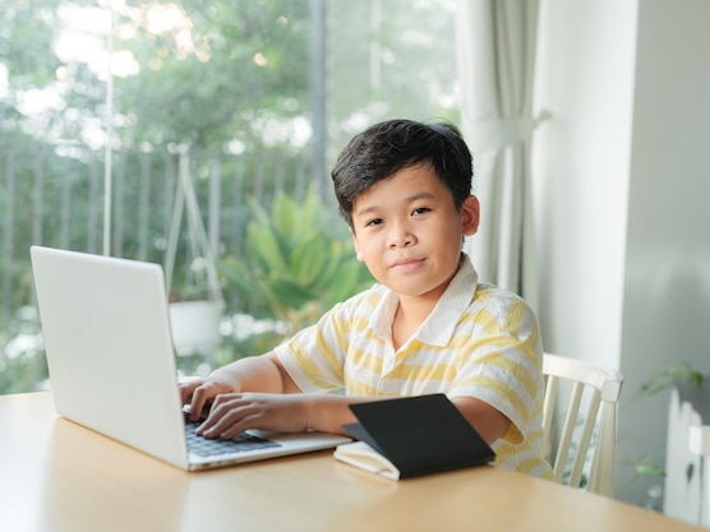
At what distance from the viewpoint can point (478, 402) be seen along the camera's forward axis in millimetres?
1334

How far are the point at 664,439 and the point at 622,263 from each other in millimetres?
559

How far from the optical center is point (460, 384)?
1380mm

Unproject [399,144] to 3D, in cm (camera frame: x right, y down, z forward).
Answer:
(6, -18, 155)

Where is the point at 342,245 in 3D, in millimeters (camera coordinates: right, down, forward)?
(-40, -67, 3490)

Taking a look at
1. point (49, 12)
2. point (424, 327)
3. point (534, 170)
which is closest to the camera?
point (424, 327)

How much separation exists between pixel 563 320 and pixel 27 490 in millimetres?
2298

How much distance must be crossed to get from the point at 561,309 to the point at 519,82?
27.3 inches

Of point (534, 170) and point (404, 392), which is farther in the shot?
point (534, 170)

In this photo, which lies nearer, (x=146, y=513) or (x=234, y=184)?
(x=146, y=513)

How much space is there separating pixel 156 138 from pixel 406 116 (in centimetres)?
91

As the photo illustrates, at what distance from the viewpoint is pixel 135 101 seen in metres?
2.99

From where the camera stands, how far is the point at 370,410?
1217 mm

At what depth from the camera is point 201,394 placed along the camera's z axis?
4.87 ft

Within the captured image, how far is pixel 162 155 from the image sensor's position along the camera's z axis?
3.07m

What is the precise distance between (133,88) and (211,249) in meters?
0.54

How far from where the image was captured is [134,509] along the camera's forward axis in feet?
3.54

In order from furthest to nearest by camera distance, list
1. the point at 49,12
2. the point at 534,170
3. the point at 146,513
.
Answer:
1. the point at 534,170
2. the point at 49,12
3. the point at 146,513

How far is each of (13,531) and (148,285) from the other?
0.96 feet

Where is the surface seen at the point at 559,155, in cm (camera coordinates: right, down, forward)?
(62, -34, 324)

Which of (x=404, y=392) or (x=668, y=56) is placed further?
(x=668, y=56)

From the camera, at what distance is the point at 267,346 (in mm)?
3348

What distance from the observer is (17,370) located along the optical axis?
2.87 metres
